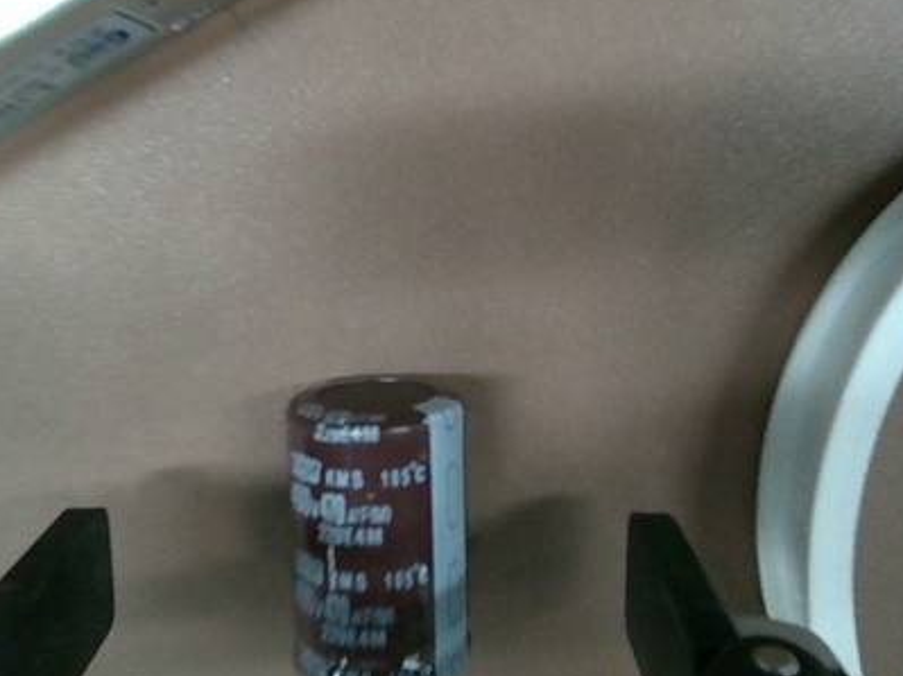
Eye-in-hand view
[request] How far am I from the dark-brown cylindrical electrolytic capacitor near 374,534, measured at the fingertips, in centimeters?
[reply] 3.1 centimeters
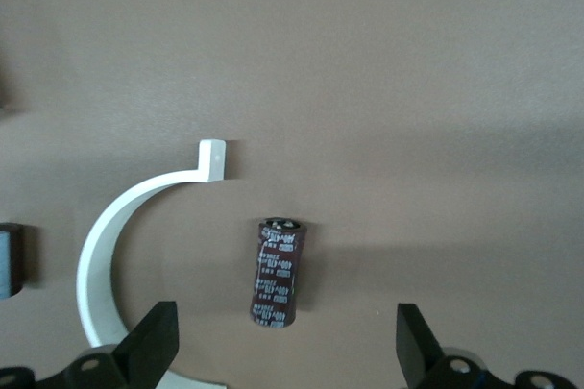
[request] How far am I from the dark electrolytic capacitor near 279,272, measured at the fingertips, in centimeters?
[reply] 5.6 centimeters
